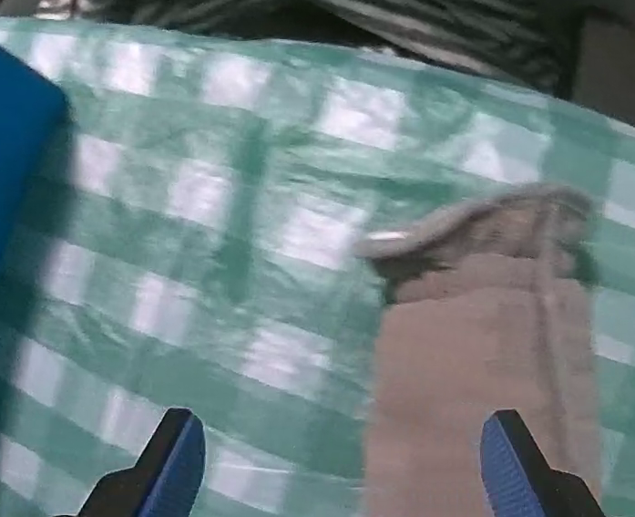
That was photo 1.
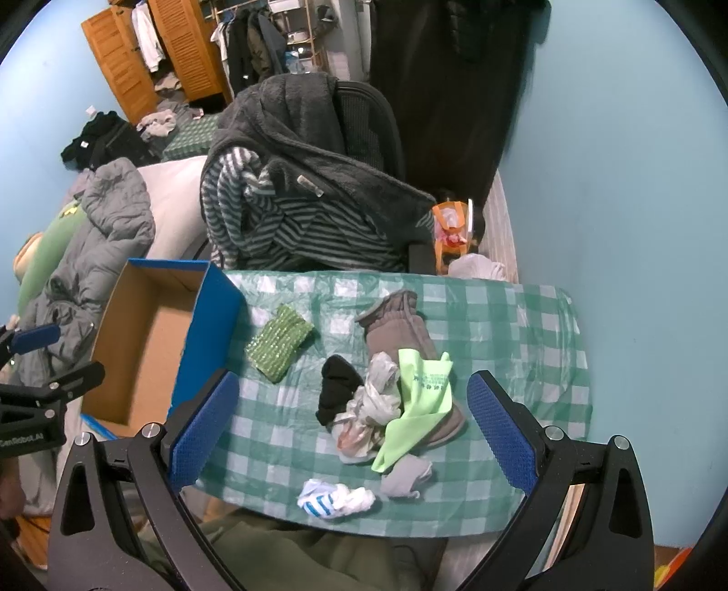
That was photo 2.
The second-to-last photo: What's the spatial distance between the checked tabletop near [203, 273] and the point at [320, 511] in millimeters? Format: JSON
{"answer_mm": 125}
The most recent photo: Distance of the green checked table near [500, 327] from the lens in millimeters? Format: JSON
{"answer_mm": 389}
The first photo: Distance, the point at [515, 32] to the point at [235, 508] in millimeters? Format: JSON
{"answer_mm": 410}
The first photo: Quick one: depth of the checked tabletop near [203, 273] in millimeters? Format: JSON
{"answer_mm": 269}
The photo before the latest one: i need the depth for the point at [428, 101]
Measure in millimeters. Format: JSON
{"answer_mm": 259}
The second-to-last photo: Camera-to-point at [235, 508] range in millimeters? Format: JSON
{"answer_mm": 248}
